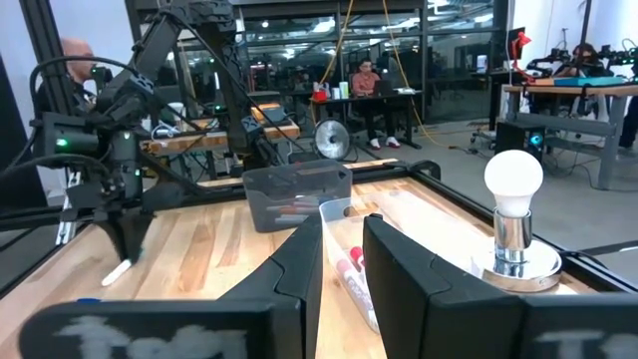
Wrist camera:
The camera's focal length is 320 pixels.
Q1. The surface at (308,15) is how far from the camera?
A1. 384.0 centimeters

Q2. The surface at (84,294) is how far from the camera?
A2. 43.1 centimeters

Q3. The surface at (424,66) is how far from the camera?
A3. 417.4 centimeters

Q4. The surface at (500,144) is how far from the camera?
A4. 333.0 centimeters

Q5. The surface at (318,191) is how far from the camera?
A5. 56.7 centimeters

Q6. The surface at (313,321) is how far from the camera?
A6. 7.4 centimeters

